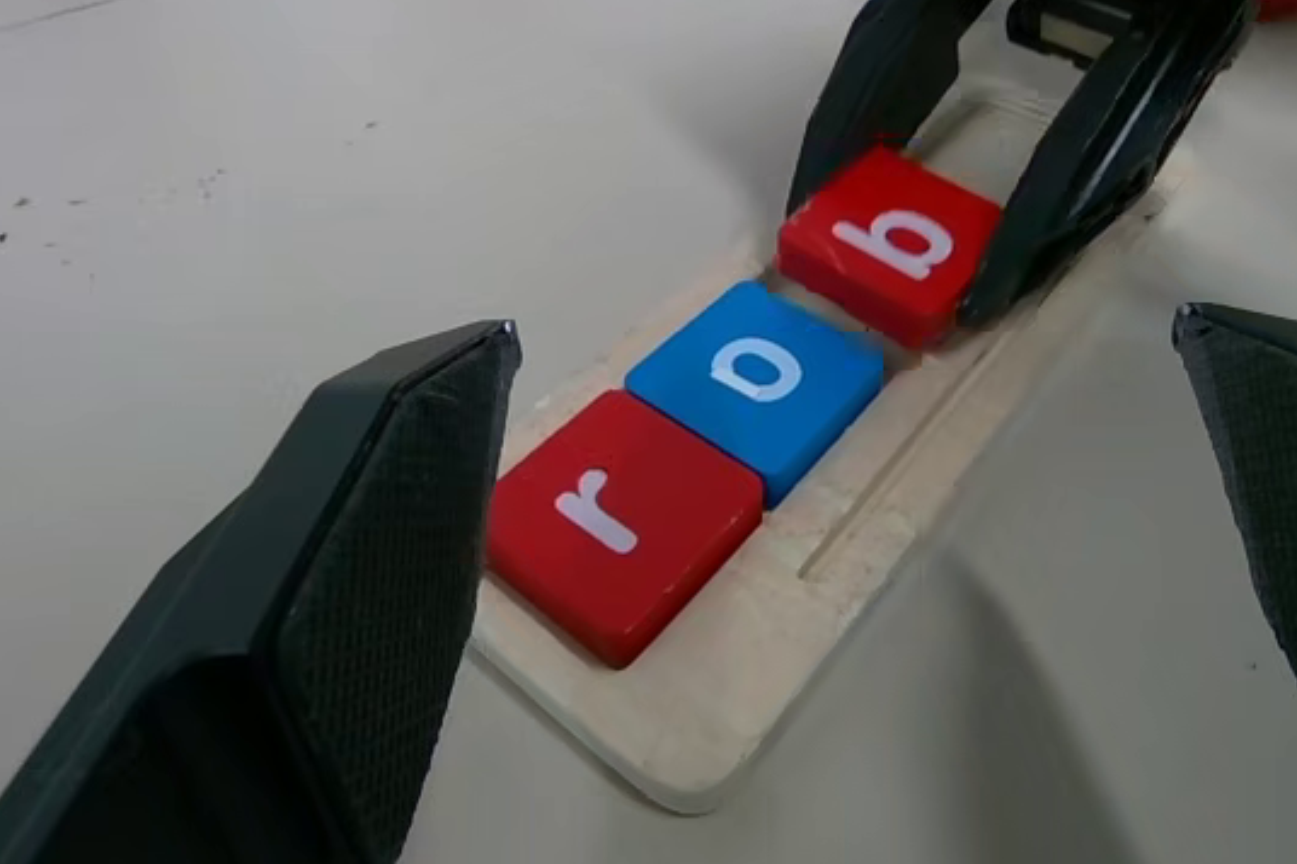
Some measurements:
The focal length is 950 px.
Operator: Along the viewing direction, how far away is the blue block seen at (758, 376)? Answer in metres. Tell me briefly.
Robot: Approximately 0.154 m.
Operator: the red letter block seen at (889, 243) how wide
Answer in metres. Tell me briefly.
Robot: About 0.032 m.
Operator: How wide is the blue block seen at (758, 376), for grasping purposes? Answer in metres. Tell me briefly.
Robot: I'd say 0.032 m.
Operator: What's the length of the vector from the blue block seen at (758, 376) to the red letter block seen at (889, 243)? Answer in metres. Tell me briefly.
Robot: About 0.033 m.
